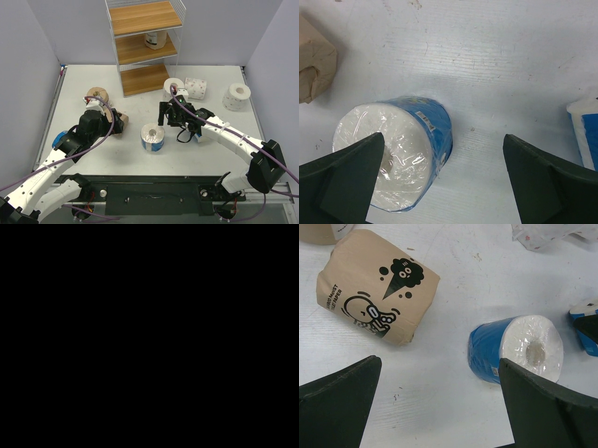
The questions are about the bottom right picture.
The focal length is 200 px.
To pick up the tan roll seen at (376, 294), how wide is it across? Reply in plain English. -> Edge to edge, the tan roll seen at (376, 294) spans 4.4 inches.
